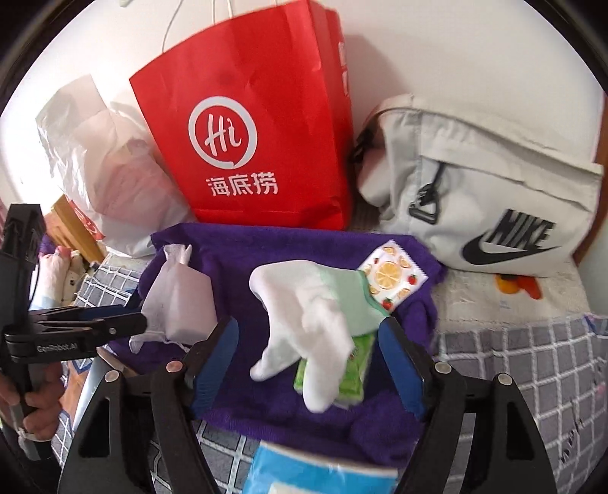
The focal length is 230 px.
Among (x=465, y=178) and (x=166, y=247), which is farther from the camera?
(x=166, y=247)

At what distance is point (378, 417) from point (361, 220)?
242 millimetres

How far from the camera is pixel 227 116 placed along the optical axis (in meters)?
0.187

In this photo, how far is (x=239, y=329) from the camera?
0.227 meters

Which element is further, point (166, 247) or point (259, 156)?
point (166, 247)

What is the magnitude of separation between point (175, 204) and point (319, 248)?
9.41 inches

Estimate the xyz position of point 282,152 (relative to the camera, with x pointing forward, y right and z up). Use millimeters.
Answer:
(210, -26, 102)

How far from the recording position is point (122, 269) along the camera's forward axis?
12.85 inches

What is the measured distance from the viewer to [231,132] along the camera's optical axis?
0.654 ft

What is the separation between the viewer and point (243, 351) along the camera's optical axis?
209 mm

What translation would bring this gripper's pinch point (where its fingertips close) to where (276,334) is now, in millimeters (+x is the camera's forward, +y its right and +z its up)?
(29, -24, -17)

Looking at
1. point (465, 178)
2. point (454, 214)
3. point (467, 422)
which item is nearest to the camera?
point (467, 422)

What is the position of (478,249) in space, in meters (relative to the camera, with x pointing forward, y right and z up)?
(0.198, 0.178, 0.010)

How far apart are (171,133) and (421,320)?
32.7cm

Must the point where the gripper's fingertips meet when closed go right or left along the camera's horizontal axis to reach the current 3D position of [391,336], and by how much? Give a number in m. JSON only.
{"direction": "right", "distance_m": 0.034}

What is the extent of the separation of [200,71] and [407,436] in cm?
34.2

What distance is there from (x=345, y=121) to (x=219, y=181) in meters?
0.161

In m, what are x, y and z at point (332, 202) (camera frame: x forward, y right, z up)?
(0.245, 0.025, 0.060)

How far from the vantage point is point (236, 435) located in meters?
0.157

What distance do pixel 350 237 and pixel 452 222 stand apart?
10.9cm

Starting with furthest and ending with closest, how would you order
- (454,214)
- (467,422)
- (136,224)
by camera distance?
(136,224) → (454,214) → (467,422)

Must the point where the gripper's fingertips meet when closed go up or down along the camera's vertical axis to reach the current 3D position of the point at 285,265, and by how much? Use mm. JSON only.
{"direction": "up", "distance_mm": 31}

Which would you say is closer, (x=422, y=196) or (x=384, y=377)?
(x=384, y=377)

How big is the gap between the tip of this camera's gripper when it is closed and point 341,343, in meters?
0.028

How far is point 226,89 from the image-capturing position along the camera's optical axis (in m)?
0.164

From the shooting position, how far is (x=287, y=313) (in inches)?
6.50

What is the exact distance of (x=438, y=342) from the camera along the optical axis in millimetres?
188
